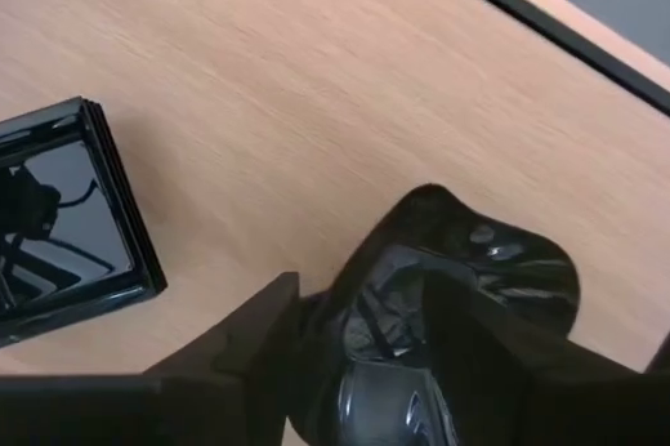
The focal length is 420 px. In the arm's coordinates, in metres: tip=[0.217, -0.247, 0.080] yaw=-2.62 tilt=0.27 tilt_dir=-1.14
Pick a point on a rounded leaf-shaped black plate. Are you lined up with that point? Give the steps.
Rounded leaf-shaped black plate: pixel (497, 261)
Spot straight below the gripper: (362, 279)
Offset right in the image ≈ 0.041 m
Offset up in the image ≈ 0.005 m
Image right, in the arm's axes = (cos(yaw), sin(yaw)) = (cos(-2.62), sin(-2.62)) = (-0.867, -0.498)
Image up, in the arm's axes = (-sin(yaw), cos(yaw)) = (0.498, -0.867)
Move = offset right × image right + offset up × image up = 0.041 × (-0.867, -0.498) + 0.005 × (0.498, -0.867) = (-0.033, -0.025) m
New position = tip + move = (0.217, -0.247) + (-0.033, -0.025) = (0.184, -0.272) m
Length of the move = √((-0.033)² + (-0.025)²) = 0.041 m
Lined up (within 0.02 m)? 0.041 ≥ 0.02, so no
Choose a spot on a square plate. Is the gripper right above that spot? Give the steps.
Square plate: pixel (26, 227)
Spot straight below the gripper: (362, 279)
Offset right in the image ≈ -0.104 m
Offset up in the image ≈ 0.014 m
Image right, in the arm's axes = (cos(yaw), sin(yaw)) = (cos(-2.62), sin(-2.62)) = (-0.867, -0.498)
Image up, in the arm's axes = (-sin(yaw), cos(yaw)) = (0.498, -0.867)
Move = offset right × image right + offset up × image up = -0.104 × (-0.867, -0.498) + 0.014 × (0.498, -0.867) = (0.097, 0.040) m
New position = tip + move = (0.217, -0.247) + (0.097, 0.040) = (0.314, -0.207) m
Length of the move = √(0.097² + 0.040²) = 0.105 m
Lined up (within 0.02 m)? 0.105 ≥ 0.02, so no
